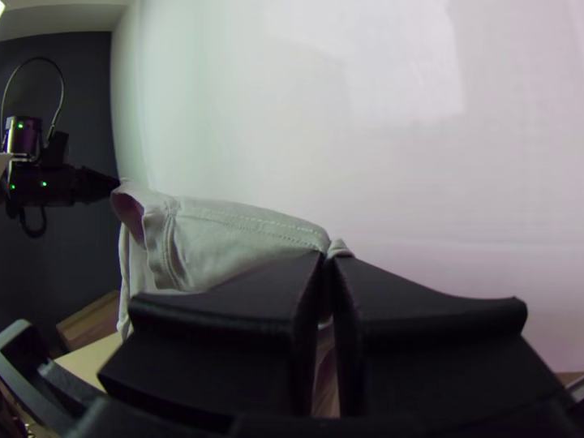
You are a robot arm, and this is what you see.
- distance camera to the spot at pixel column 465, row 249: 15 inches
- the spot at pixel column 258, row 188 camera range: 24 inches
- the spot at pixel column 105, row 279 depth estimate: 54 inches
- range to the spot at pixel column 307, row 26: 16 inches
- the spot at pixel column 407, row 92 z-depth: 14 inches
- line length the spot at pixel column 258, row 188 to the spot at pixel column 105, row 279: 53 inches
